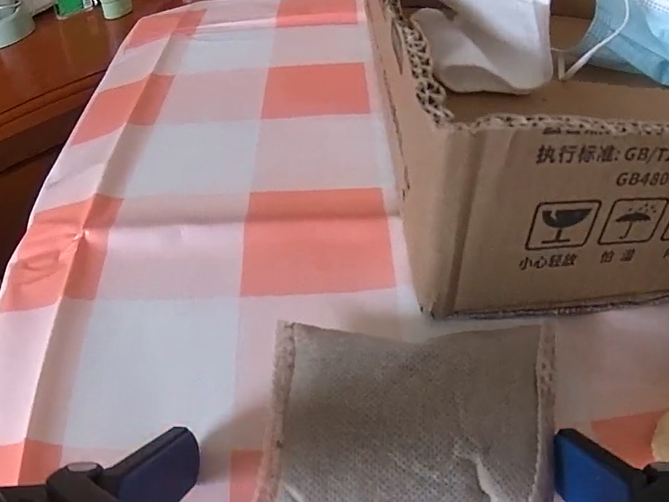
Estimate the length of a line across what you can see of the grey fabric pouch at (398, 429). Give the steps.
Real size ≈ 7.7 cm
Endpoints: (266, 430), (555, 429)
Apparent size = sqrt((555 - 266)^2 + (430 - 429)^2) = 289 px
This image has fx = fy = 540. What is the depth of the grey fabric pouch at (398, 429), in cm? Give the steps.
Depth = focal length * real size / apparent size = 540 * 7.7 / 289 = 14.4 cm
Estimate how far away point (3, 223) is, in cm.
45.1
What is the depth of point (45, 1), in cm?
51.0
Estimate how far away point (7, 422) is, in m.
0.15
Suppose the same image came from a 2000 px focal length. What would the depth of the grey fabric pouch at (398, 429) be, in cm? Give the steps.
Depth = focal length * real size / apparent size = 2000 * 7.7 / 289 = 53.3 cm
